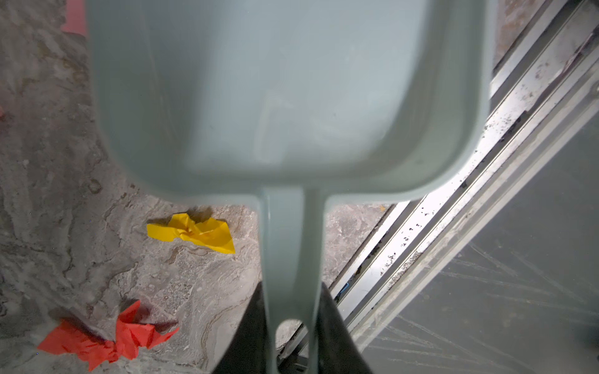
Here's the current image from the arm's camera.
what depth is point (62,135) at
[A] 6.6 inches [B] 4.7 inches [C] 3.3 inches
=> A
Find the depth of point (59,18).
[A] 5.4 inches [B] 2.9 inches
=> A
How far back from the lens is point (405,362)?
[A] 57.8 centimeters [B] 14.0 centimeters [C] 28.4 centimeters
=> C
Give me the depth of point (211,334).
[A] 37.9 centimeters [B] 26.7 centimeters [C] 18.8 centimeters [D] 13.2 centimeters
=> B
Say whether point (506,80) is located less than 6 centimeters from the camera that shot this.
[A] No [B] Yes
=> A
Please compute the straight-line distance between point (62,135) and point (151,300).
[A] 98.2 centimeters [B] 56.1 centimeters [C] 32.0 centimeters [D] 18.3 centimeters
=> D
